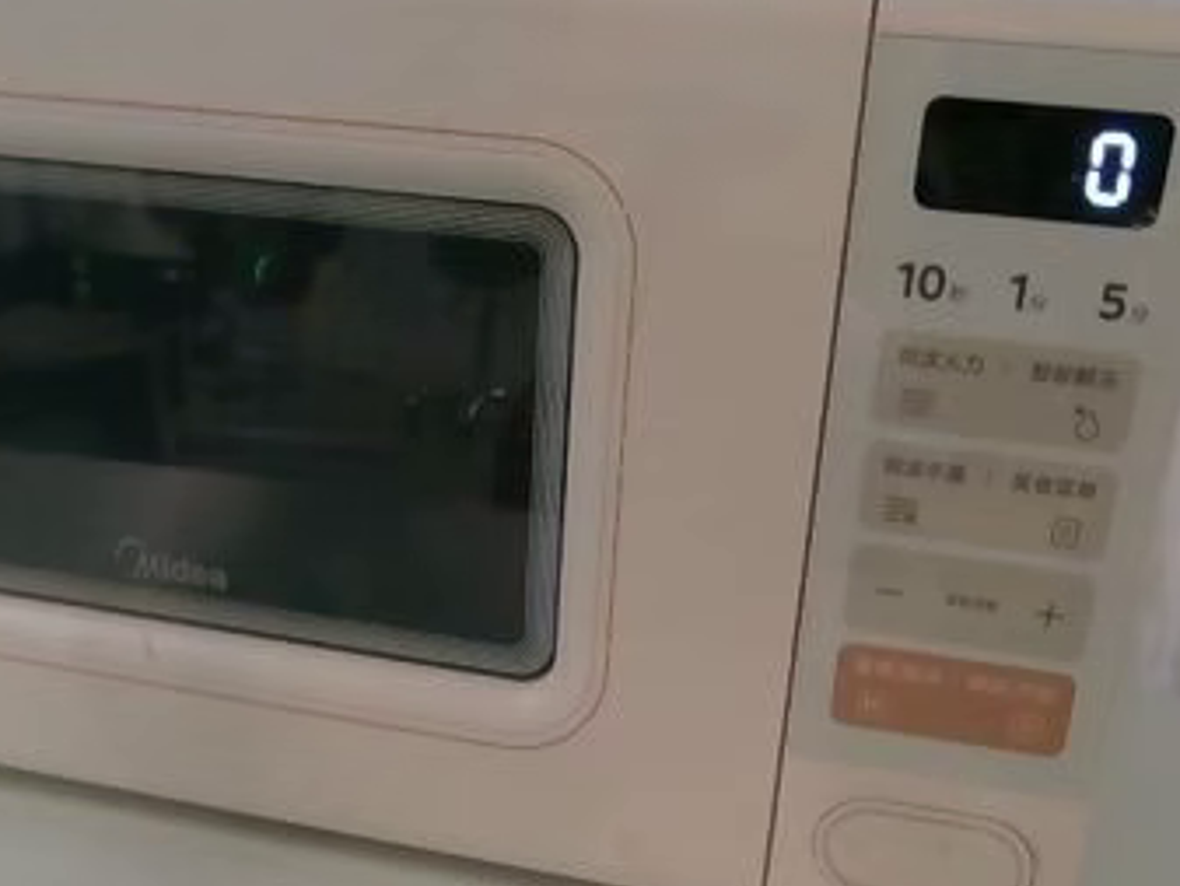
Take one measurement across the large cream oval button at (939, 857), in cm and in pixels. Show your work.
Physical span: about 5.6 cm
Endpoints: (818, 835), (1031, 874)
Apparent span = sqrt((1031 - 818)^2 + (874 - 835)^2) = 217 px
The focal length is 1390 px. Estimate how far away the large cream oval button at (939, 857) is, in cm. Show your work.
Distance = focal length * physical span / apparent span = 1390 * 5.6 / 217 = 35.9 cm
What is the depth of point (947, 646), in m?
0.343
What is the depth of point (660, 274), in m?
0.329
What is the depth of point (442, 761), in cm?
39.3
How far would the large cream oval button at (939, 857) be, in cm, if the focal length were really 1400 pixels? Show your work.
Distance = focal length * physical span / apparent span = 1400 * 5.6 / 217 = 36.1 cm
